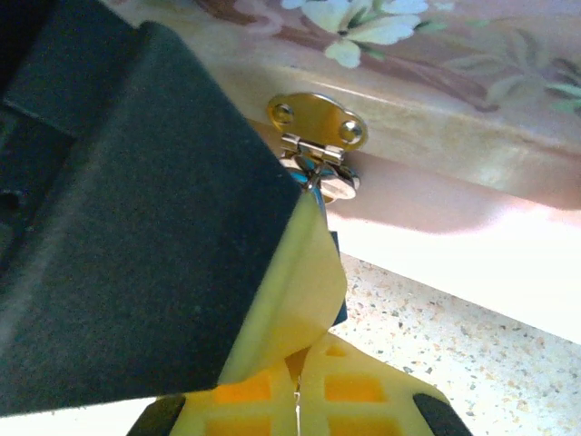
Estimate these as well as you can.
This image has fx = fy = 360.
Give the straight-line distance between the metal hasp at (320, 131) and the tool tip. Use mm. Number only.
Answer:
57
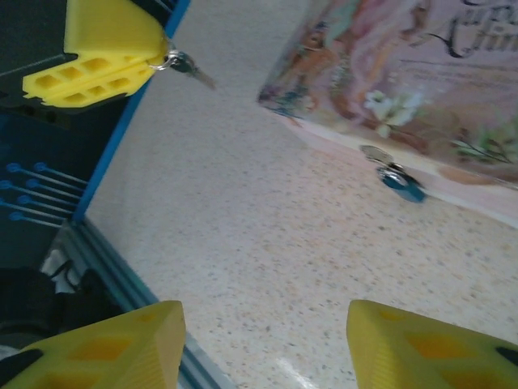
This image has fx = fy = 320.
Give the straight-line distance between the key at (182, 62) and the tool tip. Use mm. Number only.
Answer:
126
